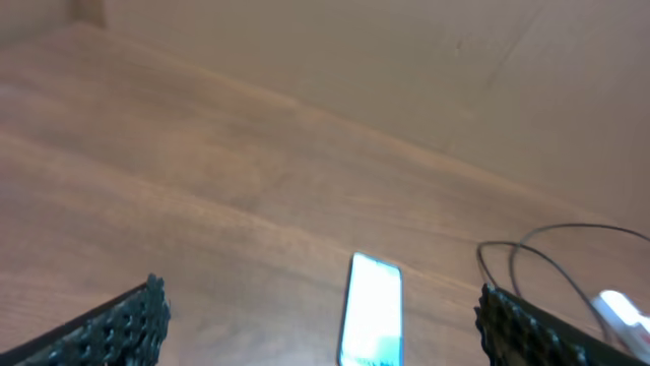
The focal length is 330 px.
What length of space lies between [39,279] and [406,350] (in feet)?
1.343

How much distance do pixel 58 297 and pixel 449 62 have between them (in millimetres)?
728

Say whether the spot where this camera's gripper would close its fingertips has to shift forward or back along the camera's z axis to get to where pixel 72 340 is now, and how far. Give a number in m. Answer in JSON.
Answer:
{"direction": "back", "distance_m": 0.035}

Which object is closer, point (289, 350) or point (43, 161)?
point (289, 350)

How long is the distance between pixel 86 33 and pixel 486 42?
2.684 feet

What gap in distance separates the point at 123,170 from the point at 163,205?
85 mm

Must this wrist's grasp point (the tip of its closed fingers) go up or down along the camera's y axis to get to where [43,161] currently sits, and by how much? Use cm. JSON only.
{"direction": "up", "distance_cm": 6.3}

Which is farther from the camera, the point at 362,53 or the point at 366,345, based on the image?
the point at 362,53

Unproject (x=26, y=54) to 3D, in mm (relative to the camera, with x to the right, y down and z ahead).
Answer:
(-520, -225, 570)

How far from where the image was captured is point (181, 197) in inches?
17.98

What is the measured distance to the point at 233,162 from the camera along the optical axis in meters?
0.543

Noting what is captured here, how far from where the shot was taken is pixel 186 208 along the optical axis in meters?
0.447

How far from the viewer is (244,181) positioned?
1.700ft

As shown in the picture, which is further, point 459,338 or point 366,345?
point 459,338

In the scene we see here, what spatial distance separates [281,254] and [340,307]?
103mm

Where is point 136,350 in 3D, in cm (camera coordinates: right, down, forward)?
(-4.7, 4.2, 8.2)

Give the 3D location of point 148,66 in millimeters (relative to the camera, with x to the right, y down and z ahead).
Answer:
(-357, -236, 662)

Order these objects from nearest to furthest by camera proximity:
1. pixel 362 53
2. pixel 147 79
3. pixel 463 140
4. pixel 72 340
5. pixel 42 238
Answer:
pixel 72 340
pixel 42 238
pixel 147 79
pixel 362 53
pixel 463 140

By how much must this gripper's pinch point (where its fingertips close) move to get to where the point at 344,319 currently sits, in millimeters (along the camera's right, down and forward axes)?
(24, 132, 305)

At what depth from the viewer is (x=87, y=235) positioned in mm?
376

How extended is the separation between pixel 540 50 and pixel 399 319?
1.943ft

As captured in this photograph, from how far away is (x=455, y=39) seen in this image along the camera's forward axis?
0.653 metres

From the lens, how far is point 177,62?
0.710 m

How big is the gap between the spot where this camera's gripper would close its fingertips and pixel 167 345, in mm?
304

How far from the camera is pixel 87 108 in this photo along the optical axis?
0.522 m

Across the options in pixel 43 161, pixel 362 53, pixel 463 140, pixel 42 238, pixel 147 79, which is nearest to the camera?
pixel 42 238

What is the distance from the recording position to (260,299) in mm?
389
